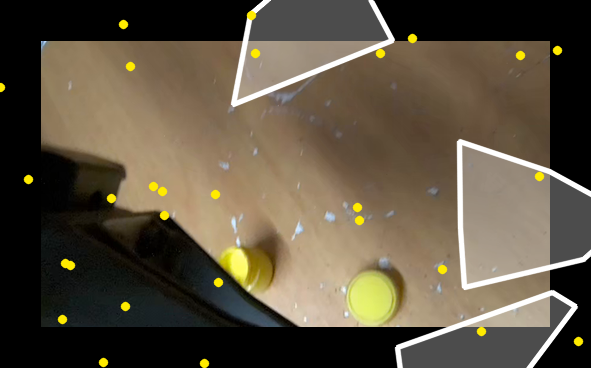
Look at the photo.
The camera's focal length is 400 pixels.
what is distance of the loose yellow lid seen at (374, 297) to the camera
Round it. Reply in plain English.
The depth of the loose yellow lid seen at (374, 297) is 0.25 m.

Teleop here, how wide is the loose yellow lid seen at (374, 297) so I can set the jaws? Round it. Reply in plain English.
The span of the loose yellow lid seen at (374, 297) from edge to edge is 0.03 m.

